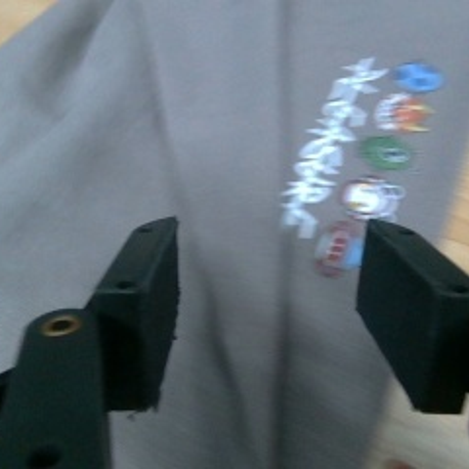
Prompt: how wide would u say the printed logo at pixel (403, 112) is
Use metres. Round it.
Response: Probably around 0.02 m.

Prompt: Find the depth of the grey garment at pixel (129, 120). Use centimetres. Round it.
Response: 17 cm or so.

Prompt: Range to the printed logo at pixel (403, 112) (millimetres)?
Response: The camera is 171 mm from the printed logo at pixel (403, 112).

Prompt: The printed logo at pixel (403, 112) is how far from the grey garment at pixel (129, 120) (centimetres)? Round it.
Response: Estimated: 11 cm.

